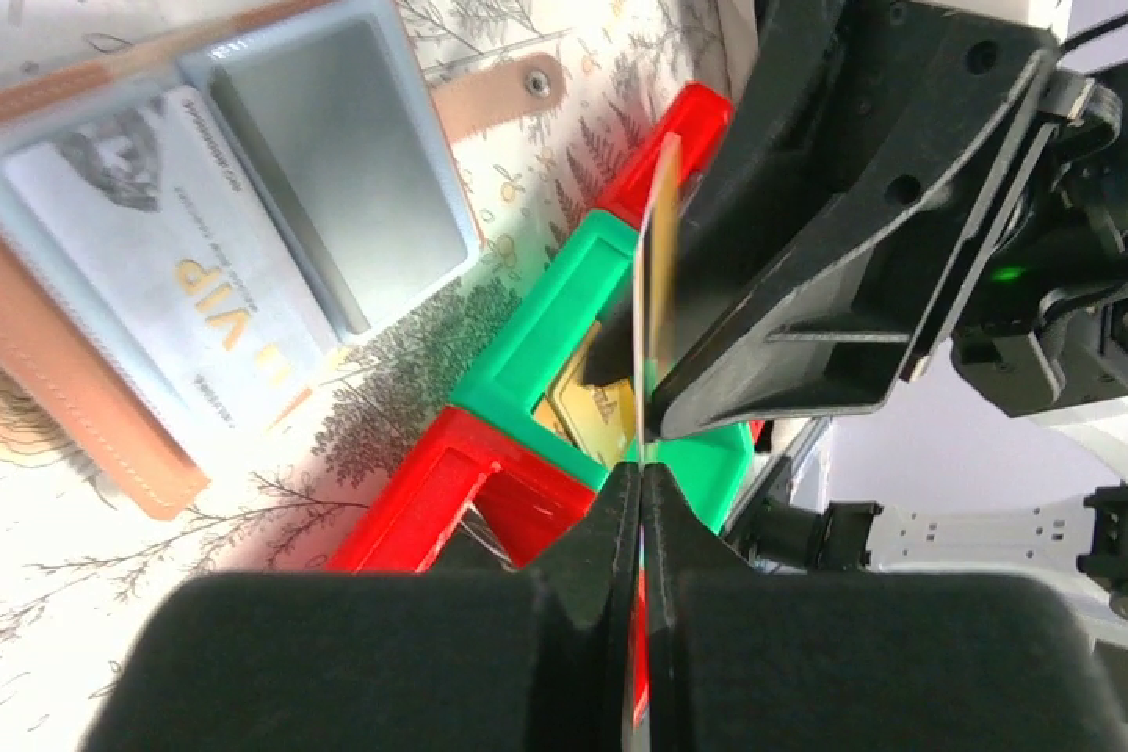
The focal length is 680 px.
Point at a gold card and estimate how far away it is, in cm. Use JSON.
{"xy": [594, 408], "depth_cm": 36.9}
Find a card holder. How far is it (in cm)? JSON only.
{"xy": [86, 321], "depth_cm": 15.6}
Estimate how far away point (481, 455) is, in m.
0.250
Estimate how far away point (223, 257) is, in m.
0.186
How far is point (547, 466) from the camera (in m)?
0.258
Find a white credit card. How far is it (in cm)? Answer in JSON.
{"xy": [132, 184], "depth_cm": 16.3}
